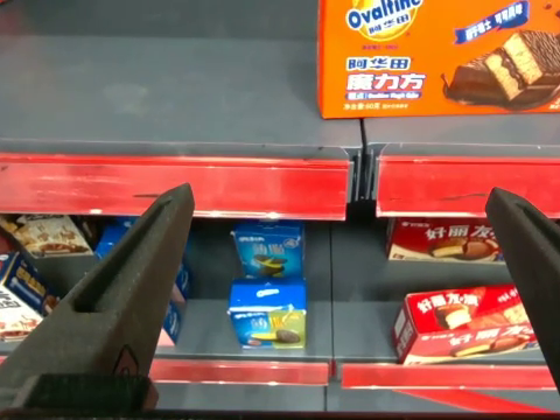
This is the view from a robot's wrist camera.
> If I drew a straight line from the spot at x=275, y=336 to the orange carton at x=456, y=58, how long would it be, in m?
0.422
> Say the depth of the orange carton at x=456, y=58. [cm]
22.1
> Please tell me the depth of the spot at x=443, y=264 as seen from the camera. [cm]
61.6
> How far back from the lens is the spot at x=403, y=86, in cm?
23.7
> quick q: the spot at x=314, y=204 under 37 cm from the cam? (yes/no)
Yes.
